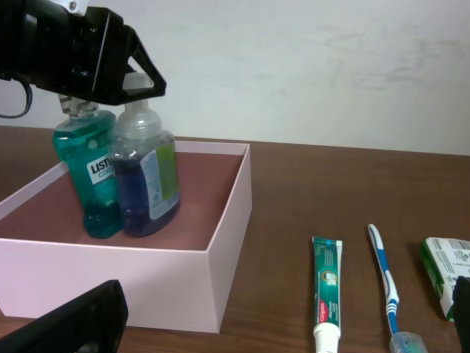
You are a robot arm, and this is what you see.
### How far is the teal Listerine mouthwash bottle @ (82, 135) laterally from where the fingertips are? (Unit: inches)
7.7 in left

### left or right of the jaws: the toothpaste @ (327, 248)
Right

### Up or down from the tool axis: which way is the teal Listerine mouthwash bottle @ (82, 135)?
Down

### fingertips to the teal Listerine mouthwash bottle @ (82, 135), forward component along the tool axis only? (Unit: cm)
About 23.1 cm

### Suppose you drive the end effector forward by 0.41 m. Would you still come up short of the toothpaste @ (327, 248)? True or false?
False

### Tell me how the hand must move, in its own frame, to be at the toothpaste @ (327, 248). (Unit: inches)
1.9 in right, then 5.6 in down, then 8.5 in forward

